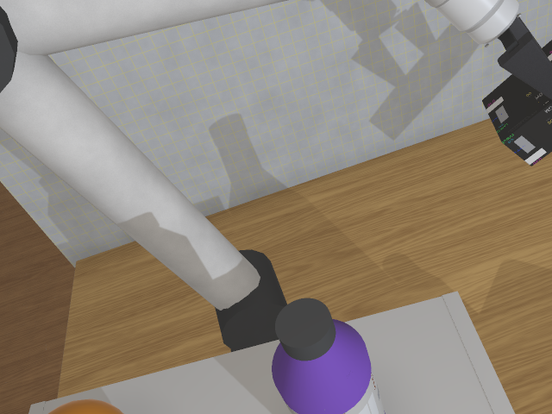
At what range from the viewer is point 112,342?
0.870 meters

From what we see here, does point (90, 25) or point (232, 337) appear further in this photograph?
point (232, 337)

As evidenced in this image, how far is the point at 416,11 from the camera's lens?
0.844 meters

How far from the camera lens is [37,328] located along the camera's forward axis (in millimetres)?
1806

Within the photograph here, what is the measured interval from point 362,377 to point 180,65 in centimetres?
67.3

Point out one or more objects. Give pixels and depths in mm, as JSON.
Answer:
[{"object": "bottle", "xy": [322, 363], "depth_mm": 263}]

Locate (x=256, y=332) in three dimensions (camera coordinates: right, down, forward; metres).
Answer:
(-0.024, 0.160, 0.648)

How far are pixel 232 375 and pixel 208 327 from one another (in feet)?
1.459

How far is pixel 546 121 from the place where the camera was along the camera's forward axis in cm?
57.7

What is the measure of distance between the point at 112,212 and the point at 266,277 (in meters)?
0.234

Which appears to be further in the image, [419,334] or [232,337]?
[232,337]

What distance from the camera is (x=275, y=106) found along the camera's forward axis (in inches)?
35.81

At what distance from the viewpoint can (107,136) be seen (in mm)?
466

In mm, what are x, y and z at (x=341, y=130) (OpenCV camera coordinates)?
(126, -147, 969)

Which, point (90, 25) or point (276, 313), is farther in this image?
point (276, 313)

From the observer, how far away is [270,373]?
0.395m

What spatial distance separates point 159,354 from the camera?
2.711 ft

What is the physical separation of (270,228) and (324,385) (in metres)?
0.702
